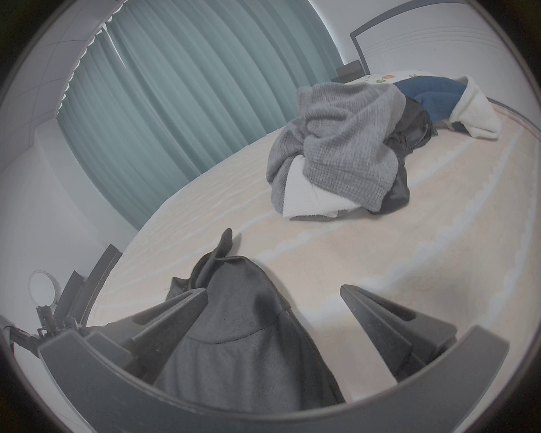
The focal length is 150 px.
1. is point [351, 211] further away than 8 cm from cam
A. No
B. Yes
B.
2. is the camera less than 78 cm away from point [163, 126]
A. Yes
B. No
B.
3. i need the depth for point [170, 194]
A. 219.3 cm
B. 327.8 cm
C. 490.0 cm
D. 146.7 cm
D.
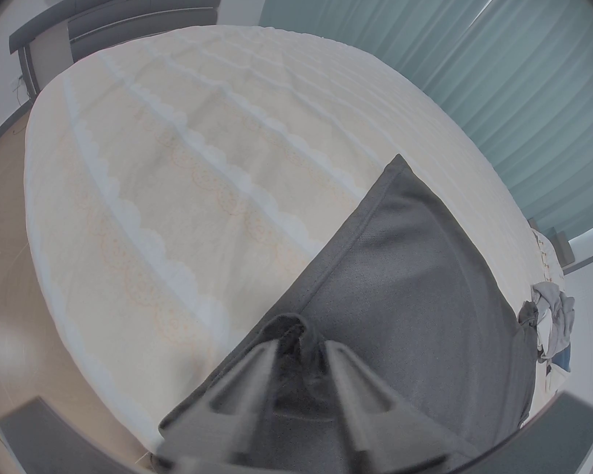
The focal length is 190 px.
4. is point [263, 272] further away than 20 cm from cam
A. Yes
B. No
B.
5. is the camera less than 30 cm away from point [365, 269]
A. No
B. Yes
B.
6. i need the depth for point [218, 97]
A. 17.2 cm
B. 6.6 cm
C. 10.6 cm
A.
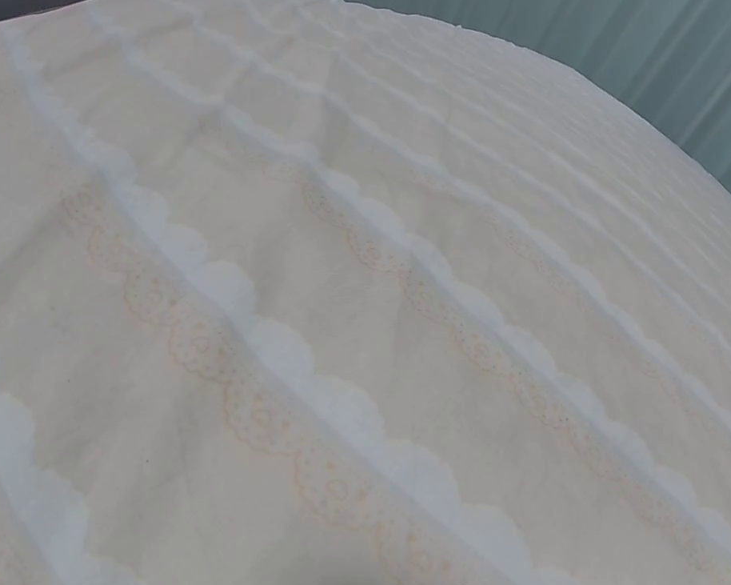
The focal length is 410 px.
7. is point [245, 325] further away than 6 cm from cam
A. No
B. Yes
B.
8. is the camera less than 30 cm away from point [311, 150]
A. Yes
B. No
A.
9. i need the depth for point [201, 119]
A. 38.7 cm
B. 22.6 cm
B.
